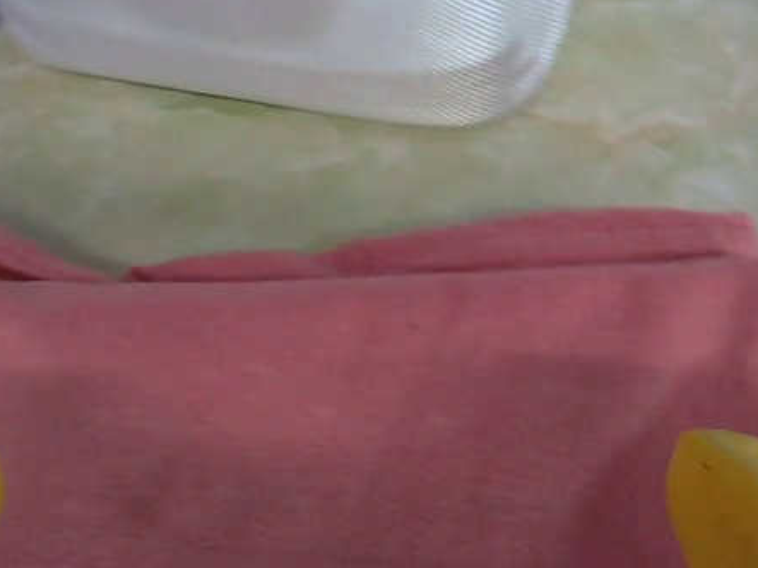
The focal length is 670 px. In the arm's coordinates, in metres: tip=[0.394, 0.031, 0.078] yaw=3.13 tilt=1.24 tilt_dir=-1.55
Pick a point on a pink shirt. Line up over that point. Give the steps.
Pink shirt: pixel (290, 418)
Going straight down, the gripper lands at: (349, 508)
Error right in the image ≈ -0.011 m
Error up in the image ≈ 0.015 m
Image right, in the arm's axes = (cos(yaw), sin(yaw)) = (cos(3.13), sin(3.13)) = (-1.000, 0.012)
Image up, in the arm's axes = (-sin(yaw), cos(yaw)) = (-0.012, -1.000)
Move = error right × image right + error up × image up = -0.011 × (-1.000, 0.012) + 0.015 × (-0.012, -1.000) = (0.011, -0.015) m
New position = tip + move = (0.394, 0.031) + (0.011, -0.015) = (0.405, 0.016) m
Length of the move = √(0.011² + (-0.015)²) = 0.019 m
Lined up already (within 0.02 m)? 0.019 < 0.02, so yes
